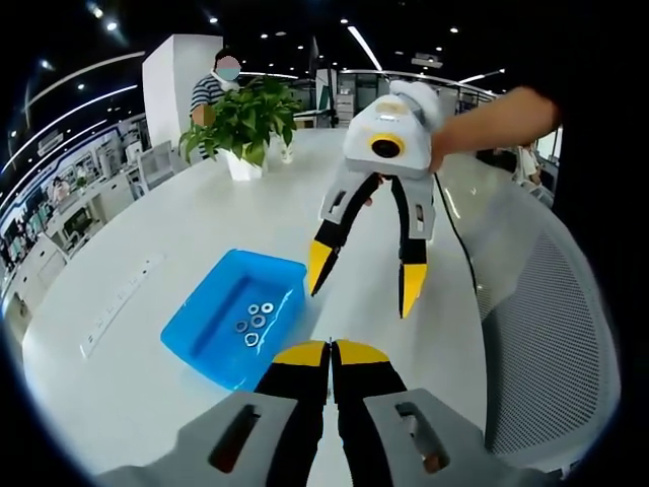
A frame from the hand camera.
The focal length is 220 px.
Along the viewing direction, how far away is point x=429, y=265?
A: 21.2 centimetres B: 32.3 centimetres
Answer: B
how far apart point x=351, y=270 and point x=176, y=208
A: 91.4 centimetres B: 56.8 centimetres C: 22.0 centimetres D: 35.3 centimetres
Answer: B
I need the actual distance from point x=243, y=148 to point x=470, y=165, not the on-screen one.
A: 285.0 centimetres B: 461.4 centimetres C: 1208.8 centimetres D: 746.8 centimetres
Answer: B
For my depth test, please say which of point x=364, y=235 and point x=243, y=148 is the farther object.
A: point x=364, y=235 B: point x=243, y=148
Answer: B
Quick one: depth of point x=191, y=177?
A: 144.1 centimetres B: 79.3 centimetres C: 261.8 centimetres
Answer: B
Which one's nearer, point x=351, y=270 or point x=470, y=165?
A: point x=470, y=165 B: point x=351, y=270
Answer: B
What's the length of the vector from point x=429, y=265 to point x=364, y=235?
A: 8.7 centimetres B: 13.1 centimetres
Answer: B
